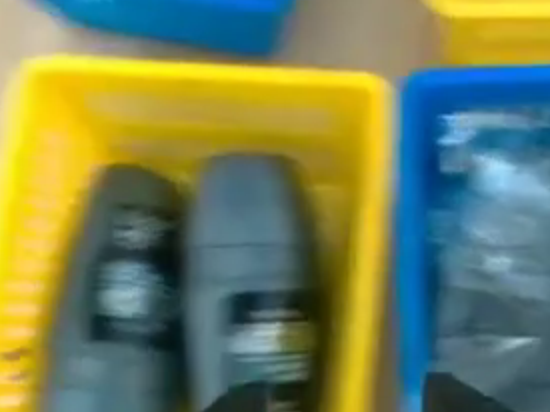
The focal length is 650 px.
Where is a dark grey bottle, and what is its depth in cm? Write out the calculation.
Location: (113, 379)
Edge pixels: (57, 321), (180, 339)
Apparent span = √((180 − 57)² + (339 − 321)²) = 124 px
Physical span ≈ 3.7 cm
Distance from the camera = focal length × physical span / apparent span = 650 × 3.7 / 124 = 19.4 cm
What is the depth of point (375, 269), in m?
0.174
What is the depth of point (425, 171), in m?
0.187
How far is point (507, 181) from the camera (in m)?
0.176
